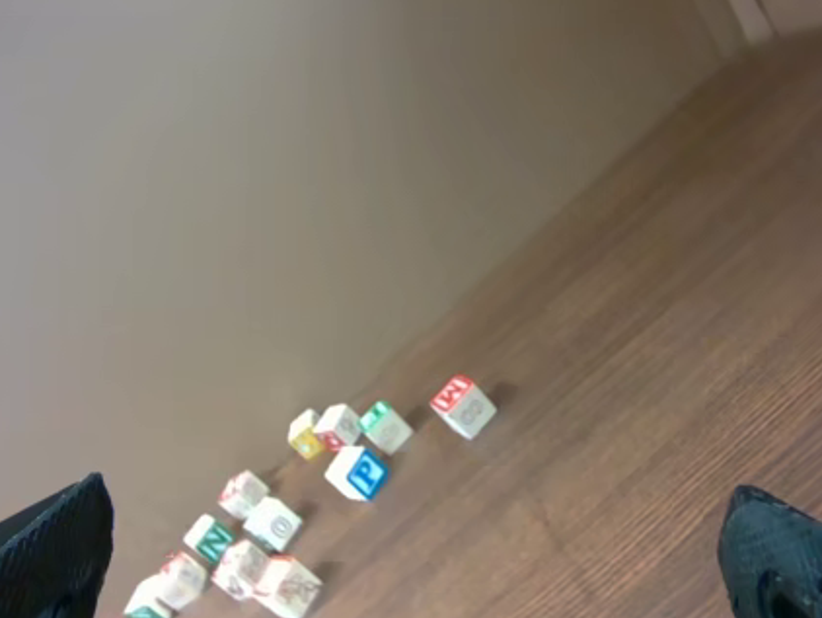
The side offset from the fingertips to the blue-lettered cube @ 355,472 works out to 4.9 centimetres to the left.
The gripper's remaining advance to be level with the blue-lettered cube @ 355,472 is 31.1 centimetres.
